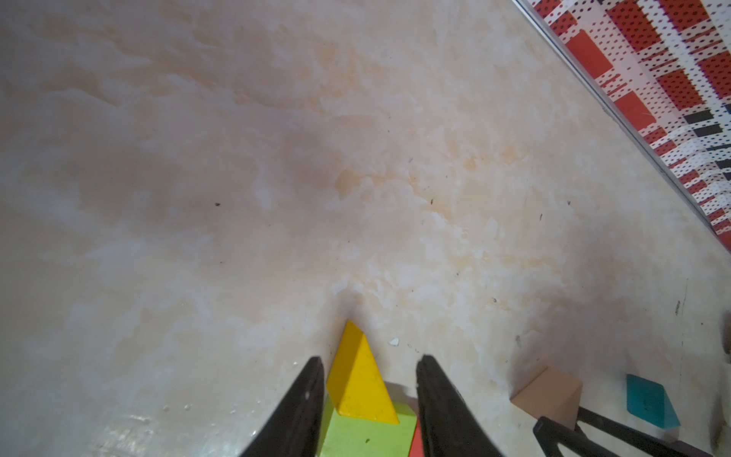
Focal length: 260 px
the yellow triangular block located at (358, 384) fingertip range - 2.2in.
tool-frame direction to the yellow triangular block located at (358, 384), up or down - Down.
